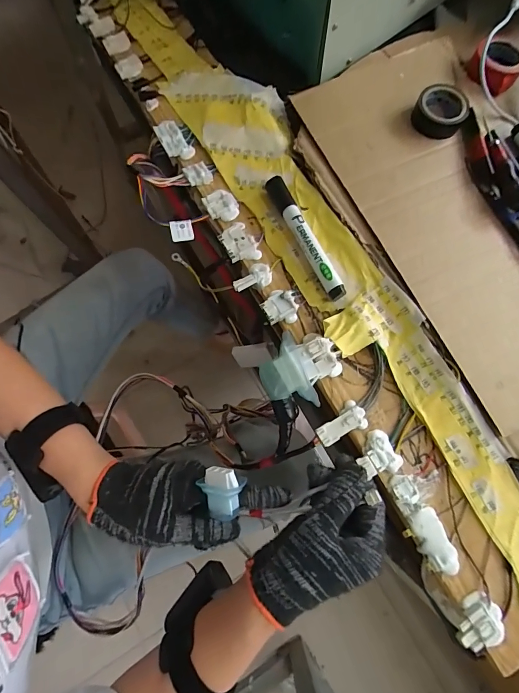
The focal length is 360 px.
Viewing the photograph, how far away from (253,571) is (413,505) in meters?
0.137

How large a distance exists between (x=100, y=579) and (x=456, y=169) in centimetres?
61.8

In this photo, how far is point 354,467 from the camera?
29.1 cm

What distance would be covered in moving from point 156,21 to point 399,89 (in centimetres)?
29.3

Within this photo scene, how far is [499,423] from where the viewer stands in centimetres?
29.7

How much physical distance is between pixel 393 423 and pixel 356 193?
0.724 ft

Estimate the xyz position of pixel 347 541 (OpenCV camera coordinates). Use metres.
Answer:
(0.066, 0.146, 0.270)

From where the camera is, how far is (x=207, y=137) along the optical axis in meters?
0.371

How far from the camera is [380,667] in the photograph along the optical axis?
2.968ft

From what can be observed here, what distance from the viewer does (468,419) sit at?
30.2cm

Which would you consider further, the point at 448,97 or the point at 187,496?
the point at 448,97

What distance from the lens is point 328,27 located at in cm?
35.4

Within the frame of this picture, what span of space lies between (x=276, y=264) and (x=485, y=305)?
19.2 cm

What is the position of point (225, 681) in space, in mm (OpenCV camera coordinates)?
(-25, 245, 263)

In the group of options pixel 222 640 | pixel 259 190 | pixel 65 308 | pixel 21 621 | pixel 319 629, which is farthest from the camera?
pixel 319 629

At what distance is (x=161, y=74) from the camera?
402mm

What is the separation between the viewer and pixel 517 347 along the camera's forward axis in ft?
1.019

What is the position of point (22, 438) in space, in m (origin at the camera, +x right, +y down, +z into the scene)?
(-0.205, 0.079, 0.312)

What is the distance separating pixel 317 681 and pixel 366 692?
7.56 inches

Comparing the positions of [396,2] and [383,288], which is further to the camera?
[396,2]

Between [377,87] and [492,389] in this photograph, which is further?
[377,87]

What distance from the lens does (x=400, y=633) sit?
36.82 inches

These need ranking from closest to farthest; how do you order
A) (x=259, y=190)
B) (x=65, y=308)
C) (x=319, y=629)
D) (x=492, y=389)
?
(x=492, y=389)
(x=259, y=190)
(x=65, y=308)
(x=319, y=629)
